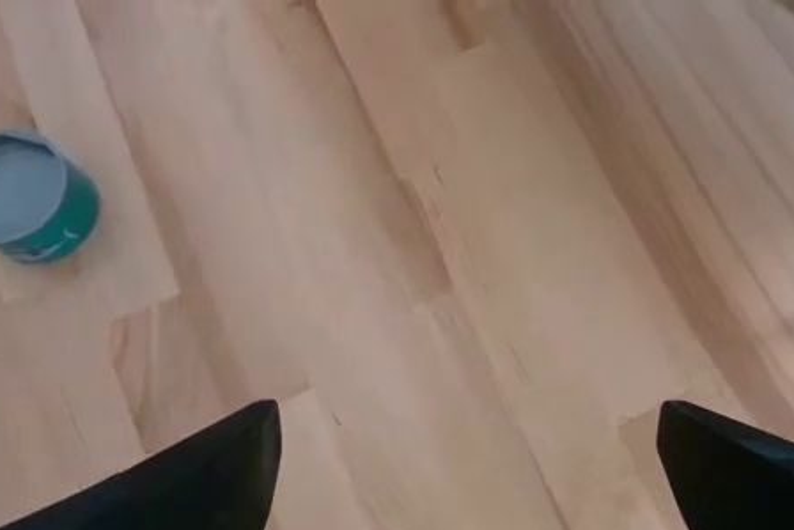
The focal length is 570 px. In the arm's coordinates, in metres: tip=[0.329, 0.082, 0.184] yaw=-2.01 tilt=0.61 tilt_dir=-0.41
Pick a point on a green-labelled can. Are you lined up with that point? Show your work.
Green-labelled can: at (22, 201)
Where the gripper would land if lowered vertically: (448, 454)
Gap right in the picture ≈ -0.225 m
Gap up in the picture ≈ 0.127 m
Picture right, in the arm's axes = (cos(yaw), sin(yaw)) = (cos(-2.01), sin(-2.01)) = (-0.425, -0.905)
Picture up, in the arm's axes = (-sin(yaw), cos(yaw)) = (0.905, -0.425)
Move = gap right × picture right + gap up × picture up = -0.225 × (-0.425, -0.905) + 0.127 × (0.905, -0.425) = (0.211, 0.150) m
Target = tip + move = (0.329, 0.082) + (0.211, 0.150) = (0.540, 0.232) m
Length of the move = √(0.211² + 0.150²) = 0.259 m
Lined up (within 0.02 m)? 0.259 ≥ 0.02, so no
